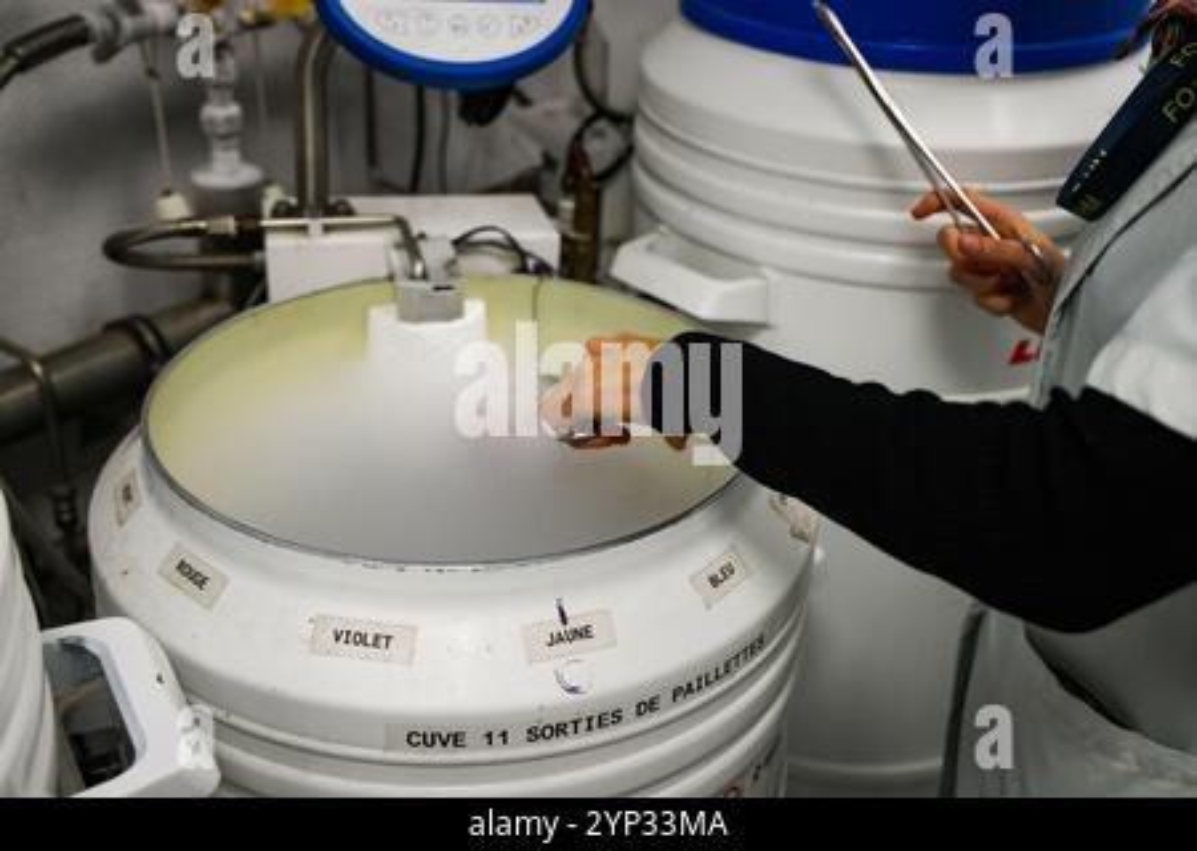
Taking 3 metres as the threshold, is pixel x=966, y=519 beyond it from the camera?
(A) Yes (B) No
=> B
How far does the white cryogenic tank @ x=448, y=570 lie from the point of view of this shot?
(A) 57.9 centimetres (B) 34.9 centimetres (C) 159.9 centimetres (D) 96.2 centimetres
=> C
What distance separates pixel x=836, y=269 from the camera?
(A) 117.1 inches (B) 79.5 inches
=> B
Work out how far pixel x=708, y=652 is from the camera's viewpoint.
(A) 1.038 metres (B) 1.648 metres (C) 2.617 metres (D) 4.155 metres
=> B
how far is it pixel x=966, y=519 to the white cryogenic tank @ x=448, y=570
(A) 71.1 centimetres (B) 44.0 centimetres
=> B
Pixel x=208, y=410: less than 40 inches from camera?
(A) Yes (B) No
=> B
